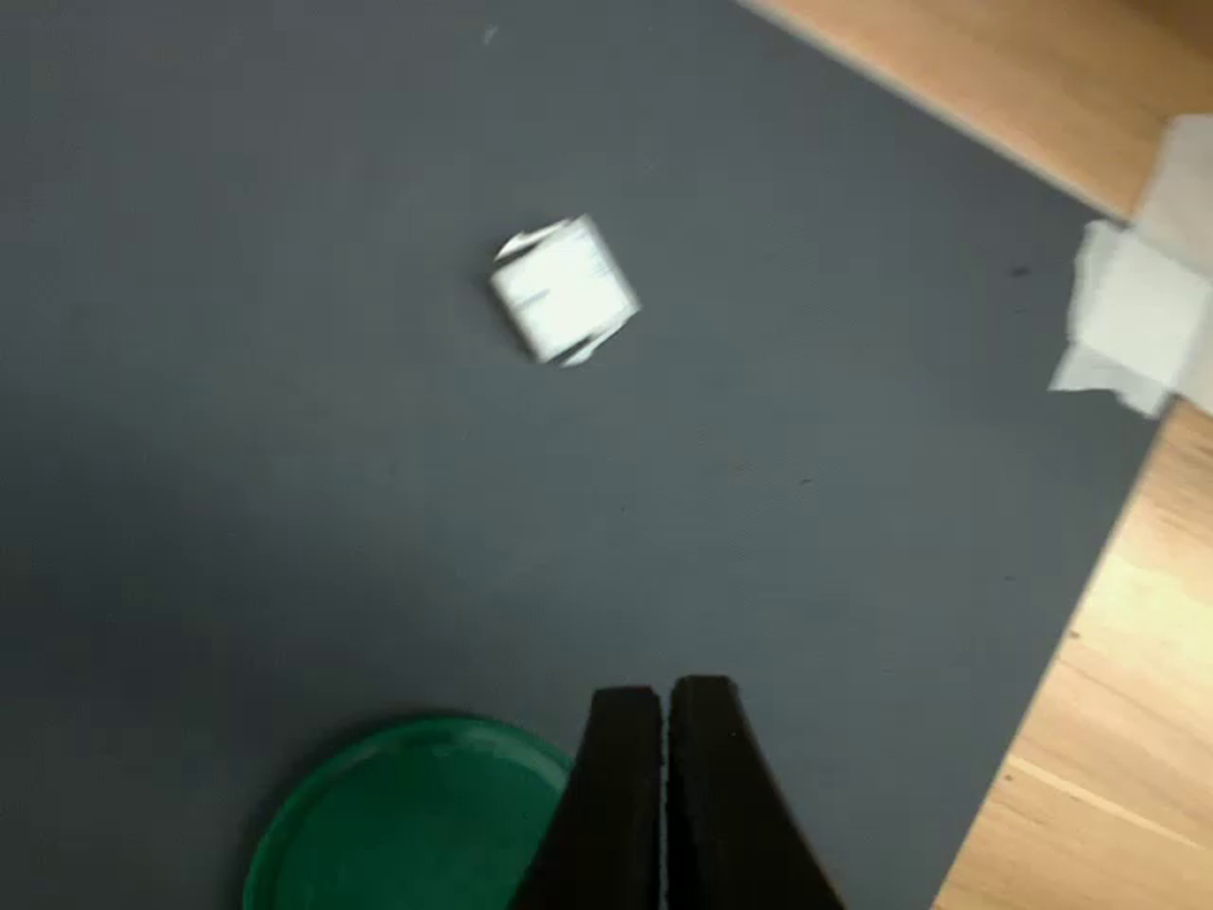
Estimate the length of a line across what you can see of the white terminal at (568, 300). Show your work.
True size ~ 3.0 cm
Opposite edges: (529, 233), (596, 348)
Apparent size = sqrt((596 - 529)**2 + (348 - 233)**2) = 133 px
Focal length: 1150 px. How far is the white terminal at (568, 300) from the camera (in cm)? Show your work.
Depth = focal length * true size / apparent size = 1150 * 3.0 / 133 = 25.9 cm
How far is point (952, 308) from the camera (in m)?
0.287
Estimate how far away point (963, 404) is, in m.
0.289
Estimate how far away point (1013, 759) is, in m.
0.297
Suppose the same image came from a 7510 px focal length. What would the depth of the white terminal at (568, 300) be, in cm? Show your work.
Depth = focal length * true size / apparent size = 7510 * 3.0 / 133 = 169.4 cm
